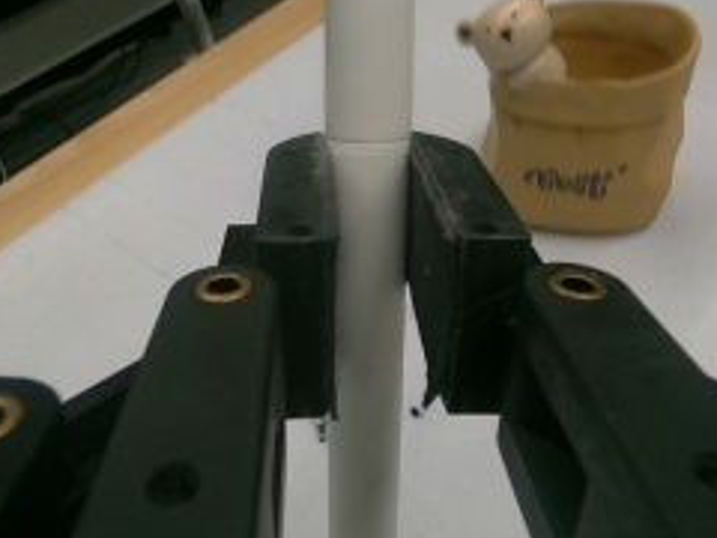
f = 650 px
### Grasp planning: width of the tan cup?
74 millimeters.

